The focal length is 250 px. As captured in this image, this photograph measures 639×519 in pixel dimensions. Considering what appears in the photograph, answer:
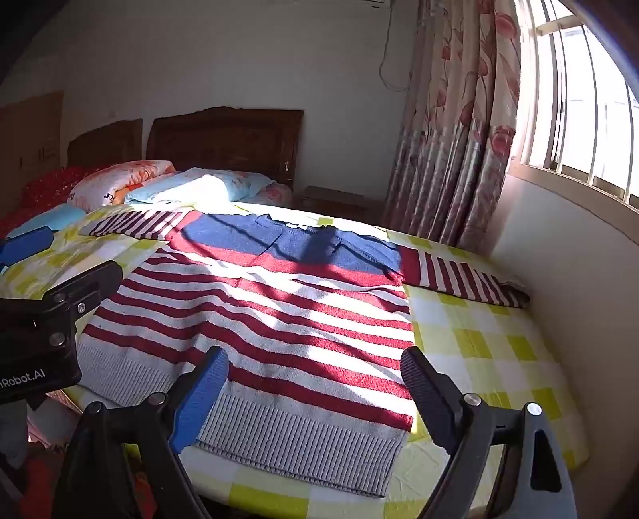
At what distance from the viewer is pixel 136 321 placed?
21.2 centimetres

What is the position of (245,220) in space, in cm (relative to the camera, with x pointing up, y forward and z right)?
(12.5, 49.1, -14.5)

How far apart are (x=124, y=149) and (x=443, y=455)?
298.8 centimetres

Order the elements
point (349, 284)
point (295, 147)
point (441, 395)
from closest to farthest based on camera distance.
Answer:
point (441, 395) → point (349, 284) → point (295, 147)

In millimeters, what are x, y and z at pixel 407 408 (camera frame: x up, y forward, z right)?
(-114, 186, 82)

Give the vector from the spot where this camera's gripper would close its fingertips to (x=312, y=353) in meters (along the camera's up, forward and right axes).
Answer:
(-0.032, 0.095, -0.004)

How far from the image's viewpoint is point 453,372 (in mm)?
235

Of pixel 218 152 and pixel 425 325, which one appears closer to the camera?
pixel 425 325

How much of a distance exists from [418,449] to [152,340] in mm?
261

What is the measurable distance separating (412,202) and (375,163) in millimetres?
668

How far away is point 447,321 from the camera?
1.038ft

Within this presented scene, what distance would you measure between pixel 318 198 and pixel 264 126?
0.736 meters

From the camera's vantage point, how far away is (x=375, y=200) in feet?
5.877

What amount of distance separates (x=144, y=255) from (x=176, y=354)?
9.39 inches

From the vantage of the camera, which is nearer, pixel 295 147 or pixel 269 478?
pixel 269 478

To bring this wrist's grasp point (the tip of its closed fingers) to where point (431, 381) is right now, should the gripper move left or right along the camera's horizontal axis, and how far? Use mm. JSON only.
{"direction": "right", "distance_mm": 43}

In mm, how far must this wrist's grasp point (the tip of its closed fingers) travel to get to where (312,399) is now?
84

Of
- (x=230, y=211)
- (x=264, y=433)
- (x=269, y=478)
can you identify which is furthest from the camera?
(x=230, y=211)

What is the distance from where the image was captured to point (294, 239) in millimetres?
437

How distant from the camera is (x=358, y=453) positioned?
0.151 meters

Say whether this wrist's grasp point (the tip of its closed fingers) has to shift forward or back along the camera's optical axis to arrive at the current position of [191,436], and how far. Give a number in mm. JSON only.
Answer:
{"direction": "back", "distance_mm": 67}

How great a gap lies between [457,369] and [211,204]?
65.3cm

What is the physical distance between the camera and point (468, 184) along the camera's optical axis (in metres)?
0.525

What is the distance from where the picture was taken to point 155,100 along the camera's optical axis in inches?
59.49

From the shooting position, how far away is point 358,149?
1643mm

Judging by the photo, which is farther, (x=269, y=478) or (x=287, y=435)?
(x=287, y=435)

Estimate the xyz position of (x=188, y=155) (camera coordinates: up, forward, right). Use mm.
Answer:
(1086, 1730, -1096)
